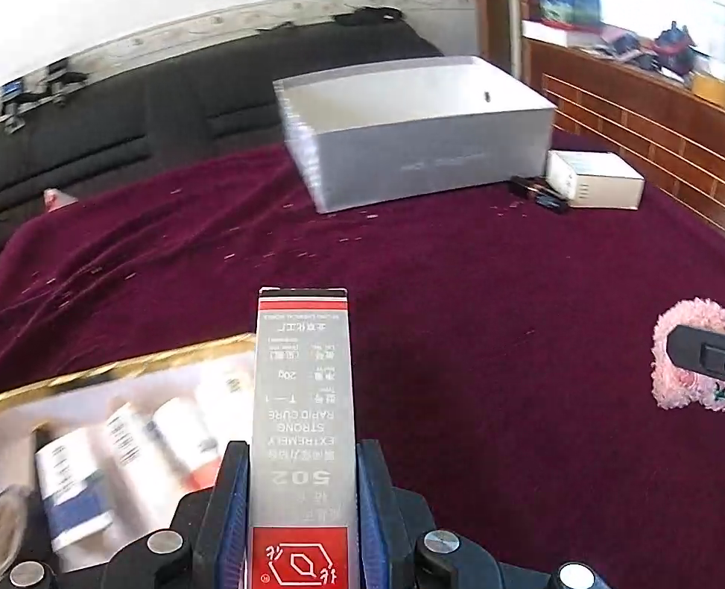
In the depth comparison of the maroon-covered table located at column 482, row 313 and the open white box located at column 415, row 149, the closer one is the maroon-covered table.
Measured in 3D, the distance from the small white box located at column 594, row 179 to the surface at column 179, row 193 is 511mm.
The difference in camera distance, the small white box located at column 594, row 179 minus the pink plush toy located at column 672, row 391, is 284mm.
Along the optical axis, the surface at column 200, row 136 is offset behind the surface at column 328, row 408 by 1161mm.
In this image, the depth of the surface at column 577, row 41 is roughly 1095mm.
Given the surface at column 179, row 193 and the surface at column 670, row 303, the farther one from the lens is the surface at column 179, row 193.
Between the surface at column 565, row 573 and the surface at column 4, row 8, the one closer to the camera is the surface at column 565, row 573.
